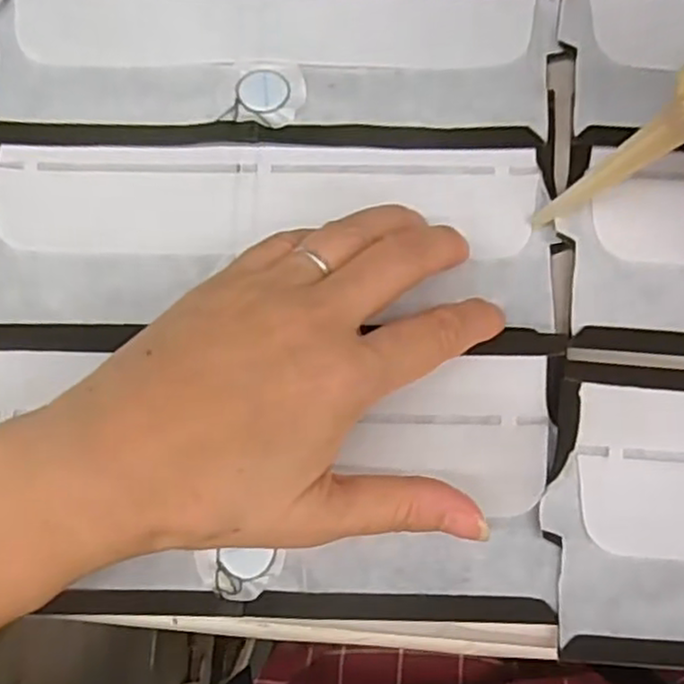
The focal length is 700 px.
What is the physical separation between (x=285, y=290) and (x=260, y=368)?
3.0 cm

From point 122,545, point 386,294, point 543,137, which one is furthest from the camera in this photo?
point 543,137

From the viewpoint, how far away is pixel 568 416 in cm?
26.5

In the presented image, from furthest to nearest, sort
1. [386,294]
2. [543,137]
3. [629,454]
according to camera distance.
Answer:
[543,137], [629,454], [386,294]

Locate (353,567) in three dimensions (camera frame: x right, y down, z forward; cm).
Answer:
(0.4, 8.5, 25.4)

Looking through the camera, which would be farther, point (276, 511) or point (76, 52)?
point (76, 52)

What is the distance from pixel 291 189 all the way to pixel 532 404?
13.1cm

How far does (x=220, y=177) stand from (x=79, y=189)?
0.059 meters

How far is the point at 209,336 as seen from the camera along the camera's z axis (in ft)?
0.722

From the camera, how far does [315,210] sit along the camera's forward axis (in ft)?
0.972

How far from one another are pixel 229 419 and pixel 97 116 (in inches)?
6.56

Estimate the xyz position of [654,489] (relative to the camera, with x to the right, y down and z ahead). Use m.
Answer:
(0.117, 0.056, 0.259)

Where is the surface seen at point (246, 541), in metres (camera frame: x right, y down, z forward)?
(-0.030, 0.063, 0.212)

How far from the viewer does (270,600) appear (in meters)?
0.249

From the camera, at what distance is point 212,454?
207 mm

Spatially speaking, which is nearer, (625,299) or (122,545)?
(122,545)

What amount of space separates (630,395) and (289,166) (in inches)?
6.47

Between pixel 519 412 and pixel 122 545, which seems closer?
pixel 122 545

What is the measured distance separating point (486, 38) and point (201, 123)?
0.125 m

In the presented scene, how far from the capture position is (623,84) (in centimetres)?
30.2

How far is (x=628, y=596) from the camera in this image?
9.70 inches

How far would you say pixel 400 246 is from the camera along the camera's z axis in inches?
9.62

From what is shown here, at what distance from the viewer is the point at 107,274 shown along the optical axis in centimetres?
29.0
